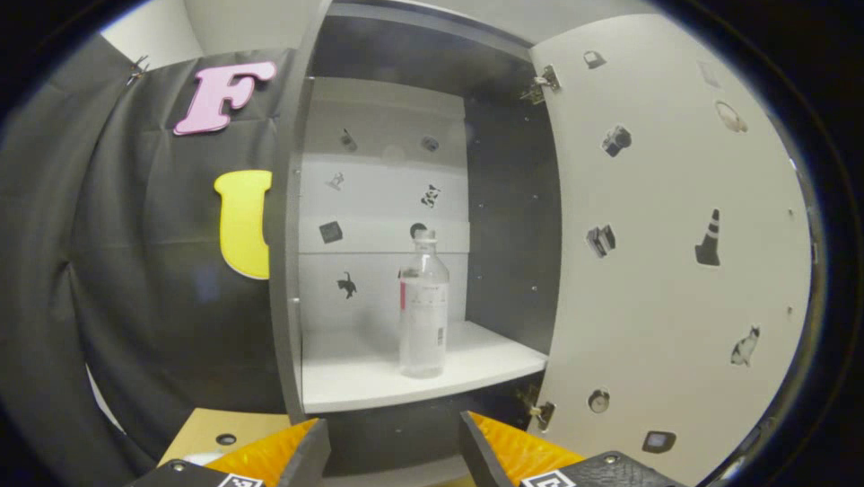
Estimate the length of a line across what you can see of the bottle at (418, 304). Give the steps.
Real size ≈ 5.9 cm
Edges: (400, 304), (447, 304)
Size in pixels = 447 − 400 = 47 px
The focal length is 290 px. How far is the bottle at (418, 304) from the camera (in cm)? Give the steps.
Distance from the camera = focal length × real size ÷ size in pixels = 290 × 5.9 ÷ 47 = 36.4 cm
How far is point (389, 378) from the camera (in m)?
0.360
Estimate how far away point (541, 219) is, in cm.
40.9
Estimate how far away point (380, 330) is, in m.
0.575
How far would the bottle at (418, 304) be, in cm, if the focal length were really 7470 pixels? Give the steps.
Distance from the camera = focal length × real size ÷ size in pixels = 7470 × 5.9 ÷ 47 = 937.7 cm
